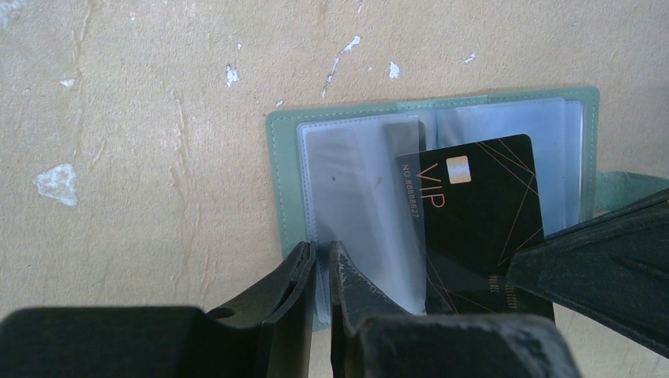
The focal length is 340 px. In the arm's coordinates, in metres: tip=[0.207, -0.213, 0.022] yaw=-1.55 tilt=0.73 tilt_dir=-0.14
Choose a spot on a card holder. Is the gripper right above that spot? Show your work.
Card holder: pixel (355, 197)
Where the gripper would land: (319, 242)
Error right in the picture: about 0.015 m
Error up in the picture: about 0.022 m
Picture right, in the arm's axes = (cos(yaw), sin(yaw)) = (cos(-1.55), sin(-1.55)) = (0.021, -1.000)
Picture up, in the arm's axes = (-sin(yaw), cos(yaw)) = (1.000, 0.021)
Move = error right * picture right + error up * picture up = 0.015 * (0.021, -1.000) + 0.022 * (1.000, 0.021) = (0.022, -0.015) m
Target = tip + move = (0.207, -0.213) + (0.022, -0.015) = (0.229, -0.228) m
Distance to move = sqrt(0.022^2 + (-0.015)^2) = 0.027 m
Lined up (within 0.02 m)? 0.027 >= 0.02, so no
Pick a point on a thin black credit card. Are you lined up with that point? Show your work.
Thin black credit card: pixel (481, 213)
Where the gripper would land: (319, 242)
Error right in the picture: about 0.064 m
Error up in the picture: about 0.018 m
Picture right, in the arm's axes = (cos(yaw), sin(yaw)) = (cos(-1.55), sin(-1.55)) = (0.021, -1.000)
Picture up, in the arm's axes = (-sin(yaw), cos(yaw)) = (1.000, 0.021)
Move = error right * picture right + error up * picture up = 0.064 * (0.021, -1.000) + 0.018 * (1.000, 0.021) = (0.019, -0.064) m
Target = tip + move = (0.207, -0.213) + (0.019, -0.064) = (0.226, -0.277) m
Distance to move = sqrt(0.019^2 + (-0.064)^2) = 0.067 m
Lined up (within 0.02 m)? 0.067 >= 0.02, so no
